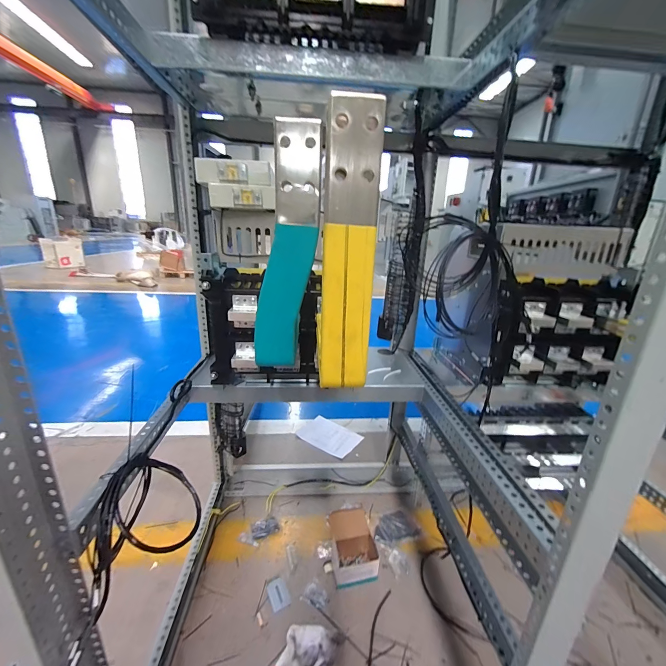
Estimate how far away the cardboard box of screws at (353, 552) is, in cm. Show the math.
Endpoints: (347, 508), (359, 583)
Physical size ≈ 23.3 cm
Size in pixels = √((359 - 347)² + (583 - 508)²) = 76 px
Focal length ≈ 310 px
Distance = focal length × physical size / size in pixels = 310 × 23.3 / 76 = 95.0 cm
